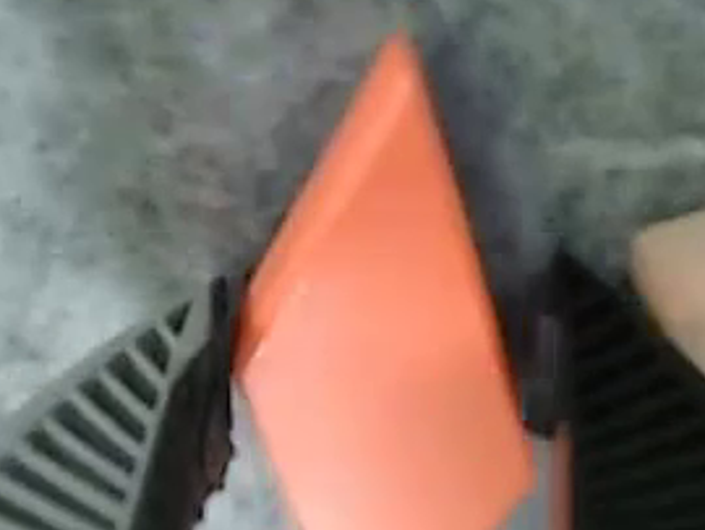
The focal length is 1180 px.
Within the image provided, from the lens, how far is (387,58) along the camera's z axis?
0.097 m

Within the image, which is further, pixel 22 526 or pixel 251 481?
pixel 251 481

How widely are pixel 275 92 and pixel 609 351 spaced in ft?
0.121

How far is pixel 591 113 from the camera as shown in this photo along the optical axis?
106mm

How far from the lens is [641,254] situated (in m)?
0.110

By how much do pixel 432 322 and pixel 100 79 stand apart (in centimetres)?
3.6

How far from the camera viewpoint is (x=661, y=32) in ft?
0.332

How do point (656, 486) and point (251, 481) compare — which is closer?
point (656, 486)

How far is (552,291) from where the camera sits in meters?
0.114

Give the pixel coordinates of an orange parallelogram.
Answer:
[382,366]

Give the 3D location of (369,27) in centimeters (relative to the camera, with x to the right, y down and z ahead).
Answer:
(0.1, -2.0, 9.9)

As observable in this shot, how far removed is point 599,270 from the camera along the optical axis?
0.117 metres

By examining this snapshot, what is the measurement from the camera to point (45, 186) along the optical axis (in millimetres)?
107

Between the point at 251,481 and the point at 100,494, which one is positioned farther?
the point at 251,481

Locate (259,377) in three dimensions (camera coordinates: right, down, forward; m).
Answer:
(-0.008, 0.010, 0.108)

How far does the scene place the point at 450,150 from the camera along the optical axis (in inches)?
4.22

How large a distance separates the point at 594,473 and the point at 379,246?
2.5 cm

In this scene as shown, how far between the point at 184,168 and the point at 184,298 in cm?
1.3
